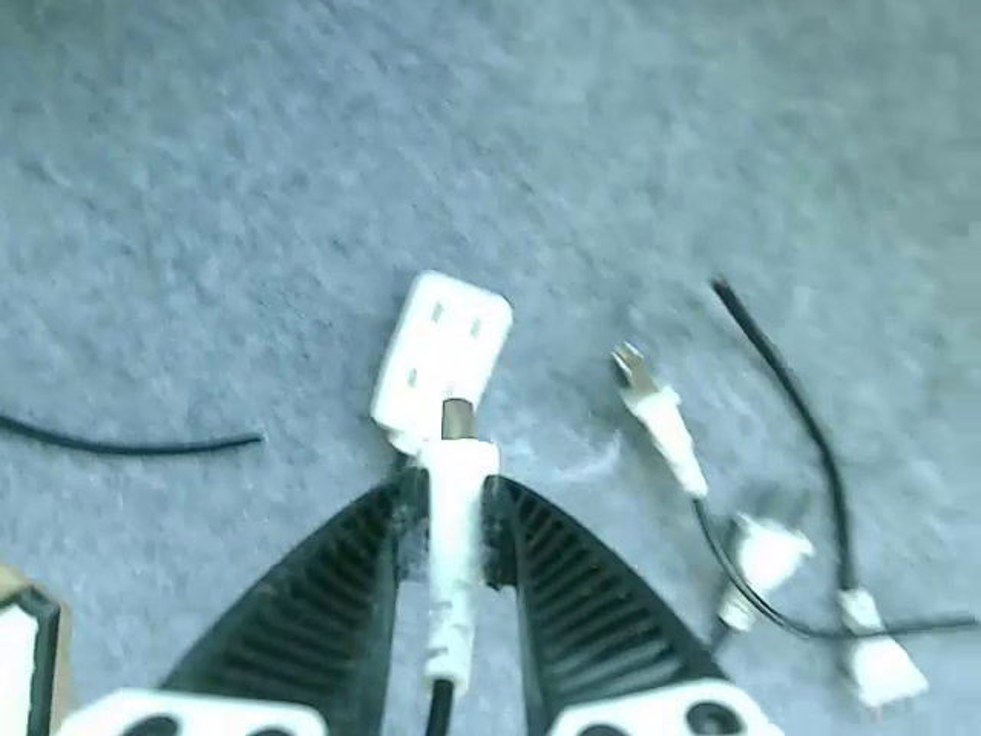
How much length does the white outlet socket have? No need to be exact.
5 cm
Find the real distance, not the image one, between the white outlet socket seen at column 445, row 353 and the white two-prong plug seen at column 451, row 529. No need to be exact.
9 cm
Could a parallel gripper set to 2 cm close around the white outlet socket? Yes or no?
no
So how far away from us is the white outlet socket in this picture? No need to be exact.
21 cm
